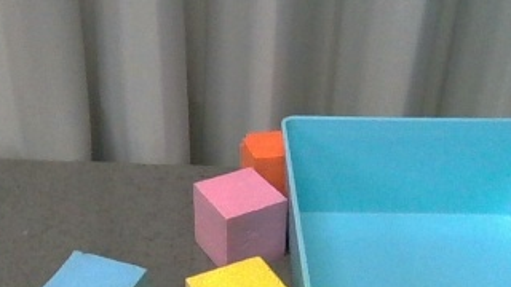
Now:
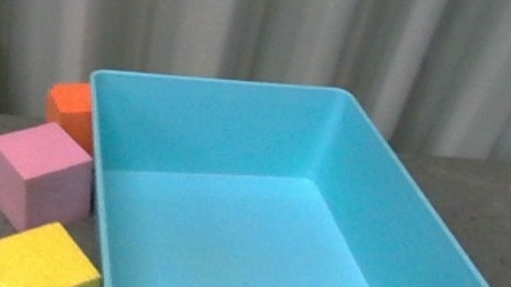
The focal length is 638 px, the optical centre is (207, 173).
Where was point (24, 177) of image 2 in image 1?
[225, 217]
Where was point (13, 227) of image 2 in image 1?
[215, 264]
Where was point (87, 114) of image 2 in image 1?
[280, 158]
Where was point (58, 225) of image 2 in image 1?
[259, 259]
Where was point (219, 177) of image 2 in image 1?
[412, 217]
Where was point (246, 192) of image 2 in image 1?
[442, 230]
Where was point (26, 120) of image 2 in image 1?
[222, 169]
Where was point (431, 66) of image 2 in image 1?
out of view
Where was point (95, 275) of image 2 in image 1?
out of view
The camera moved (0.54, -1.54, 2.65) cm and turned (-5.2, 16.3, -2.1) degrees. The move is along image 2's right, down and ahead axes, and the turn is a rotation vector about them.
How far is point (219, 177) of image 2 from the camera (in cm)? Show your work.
Same point in image 1: (412, 217)
Lens distortion: small
Corrected for the turn = (412, 217) rotated by (5.2, -16.3, 2.1) degrees = (223, 162)
Disparity in y = 162 - 177 = -15 px
Pixels from centre = 162 - 173 = -11 px
Depth = (focal length × move down - pixels from centre × move ahead) / disparity = (638 × (-1.54) - (-11) × 2.65) / (-15) = (-982.52 - (-29.15)) / (-15) = -953.37 / (-15) = 63.6 cm
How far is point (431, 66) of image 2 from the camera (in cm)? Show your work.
Same point in image 1: out of view, so can't triangulate
Estimated depth ≈ 74.9 cm
